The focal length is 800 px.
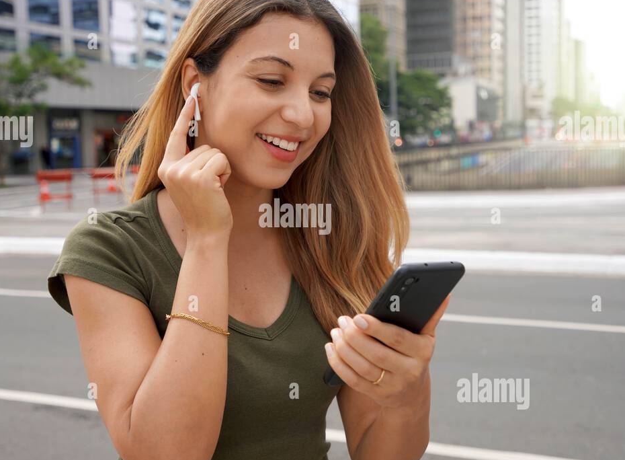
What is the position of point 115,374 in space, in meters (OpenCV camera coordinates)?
(-0.37, 0.27, 1.49)

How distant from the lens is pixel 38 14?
1919 inches

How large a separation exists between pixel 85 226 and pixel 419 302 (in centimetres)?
69

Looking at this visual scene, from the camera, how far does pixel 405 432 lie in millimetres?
1782

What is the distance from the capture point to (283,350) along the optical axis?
170cm

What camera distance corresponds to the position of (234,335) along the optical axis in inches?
65.4

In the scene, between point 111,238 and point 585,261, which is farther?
point 585,261

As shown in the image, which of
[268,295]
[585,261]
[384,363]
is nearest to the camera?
[384,363]

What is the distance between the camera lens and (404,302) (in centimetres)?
142

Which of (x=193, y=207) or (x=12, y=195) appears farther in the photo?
(x=12, y=195)

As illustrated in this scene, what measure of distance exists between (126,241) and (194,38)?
48cm

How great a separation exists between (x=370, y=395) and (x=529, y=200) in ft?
74.2

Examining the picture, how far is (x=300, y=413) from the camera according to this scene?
170cm

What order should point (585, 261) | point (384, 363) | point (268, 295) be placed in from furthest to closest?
point (585, 261) → point (268, 295) → point (384, 363)

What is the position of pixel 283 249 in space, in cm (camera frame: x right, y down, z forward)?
(-7, 5, 194)

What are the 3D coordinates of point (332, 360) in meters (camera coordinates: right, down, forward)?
(0.04, 0.25, 1.50)

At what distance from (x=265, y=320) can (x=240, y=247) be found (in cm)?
21

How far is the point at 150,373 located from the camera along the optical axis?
146 cm

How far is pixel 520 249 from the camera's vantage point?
488 inches

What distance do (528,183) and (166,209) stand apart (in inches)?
1086

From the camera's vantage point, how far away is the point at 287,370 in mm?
1684

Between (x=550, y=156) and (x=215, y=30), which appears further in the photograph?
(x=550, y=156)

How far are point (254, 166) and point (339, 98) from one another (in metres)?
0.43
